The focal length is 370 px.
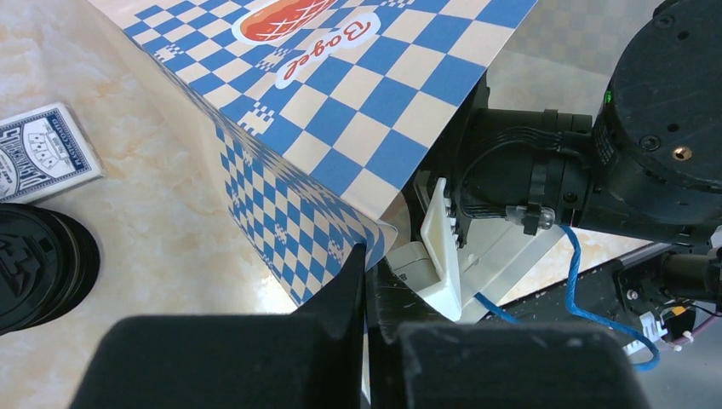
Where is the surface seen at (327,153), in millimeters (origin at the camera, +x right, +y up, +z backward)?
(-13, 16, -118)

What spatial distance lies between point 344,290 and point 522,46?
472 mm

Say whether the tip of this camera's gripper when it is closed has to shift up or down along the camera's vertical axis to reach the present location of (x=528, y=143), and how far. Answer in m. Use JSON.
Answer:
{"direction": "up", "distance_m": 0.048}

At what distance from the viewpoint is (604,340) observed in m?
0.032

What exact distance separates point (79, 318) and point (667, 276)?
0.691 meters

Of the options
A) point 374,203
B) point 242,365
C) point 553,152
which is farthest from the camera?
point 553,152

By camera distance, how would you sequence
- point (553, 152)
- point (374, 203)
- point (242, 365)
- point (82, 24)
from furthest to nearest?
point (82, 24) → point (553, 152) → point (374, 203) → point (242, 365)

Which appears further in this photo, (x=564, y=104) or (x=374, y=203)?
(x=564, y=104)

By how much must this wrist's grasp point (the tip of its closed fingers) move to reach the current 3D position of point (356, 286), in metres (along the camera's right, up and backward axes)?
(-0.003, -0.002, 0.051)

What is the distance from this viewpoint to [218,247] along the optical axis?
348 mm

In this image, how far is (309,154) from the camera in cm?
12.0

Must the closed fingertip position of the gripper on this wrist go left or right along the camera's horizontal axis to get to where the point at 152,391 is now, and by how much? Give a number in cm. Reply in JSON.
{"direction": "left", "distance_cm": 1.8}

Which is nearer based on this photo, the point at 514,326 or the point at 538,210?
the point at 514,326

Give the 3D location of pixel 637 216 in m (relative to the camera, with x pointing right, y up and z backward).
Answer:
(0.117, -0.005, -0.157)

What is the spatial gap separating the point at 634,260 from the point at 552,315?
0.163 metres

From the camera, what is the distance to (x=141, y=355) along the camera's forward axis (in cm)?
3.2

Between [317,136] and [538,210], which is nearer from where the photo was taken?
[317,136]

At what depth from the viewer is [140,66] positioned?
1.064 feet

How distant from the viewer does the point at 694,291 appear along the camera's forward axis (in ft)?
1.571

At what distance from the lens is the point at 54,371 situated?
0.999 ft

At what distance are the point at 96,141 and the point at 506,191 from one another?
1.114 feet

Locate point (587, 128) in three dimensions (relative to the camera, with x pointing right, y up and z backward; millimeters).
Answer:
(101, 35, -167)

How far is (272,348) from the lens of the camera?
0.105 feet

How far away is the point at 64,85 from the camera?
1.027 feet

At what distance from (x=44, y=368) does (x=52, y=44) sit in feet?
0.895

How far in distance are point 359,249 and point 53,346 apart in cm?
32.7

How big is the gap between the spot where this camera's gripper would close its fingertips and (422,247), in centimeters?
2.7
